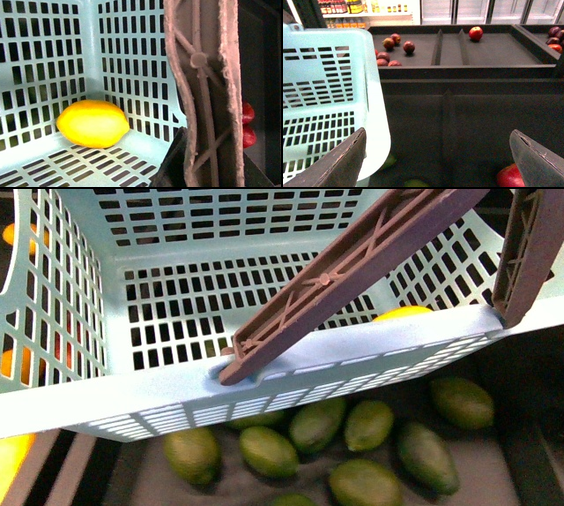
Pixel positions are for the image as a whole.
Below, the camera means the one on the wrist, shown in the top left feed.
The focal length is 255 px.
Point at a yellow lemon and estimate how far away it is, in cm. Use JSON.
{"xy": [94, 124], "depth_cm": 30.8}
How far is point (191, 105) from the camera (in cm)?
6.9
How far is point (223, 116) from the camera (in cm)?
7.0
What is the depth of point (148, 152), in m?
0.32
